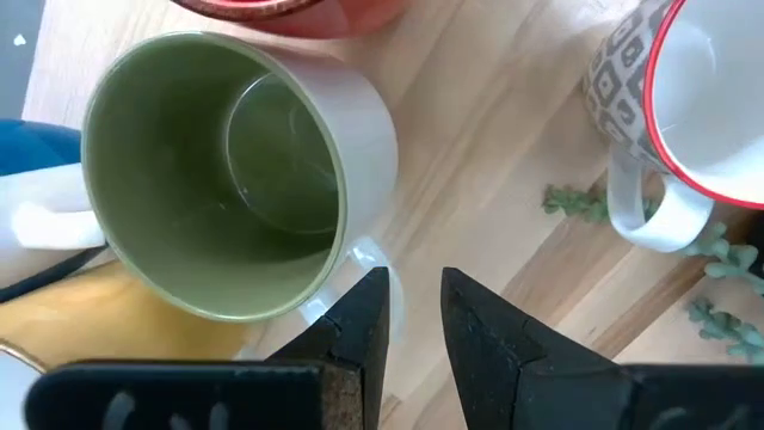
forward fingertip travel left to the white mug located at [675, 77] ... 0.120m
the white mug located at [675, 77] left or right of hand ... right
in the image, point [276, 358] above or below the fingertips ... below
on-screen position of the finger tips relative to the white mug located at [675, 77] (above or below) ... below
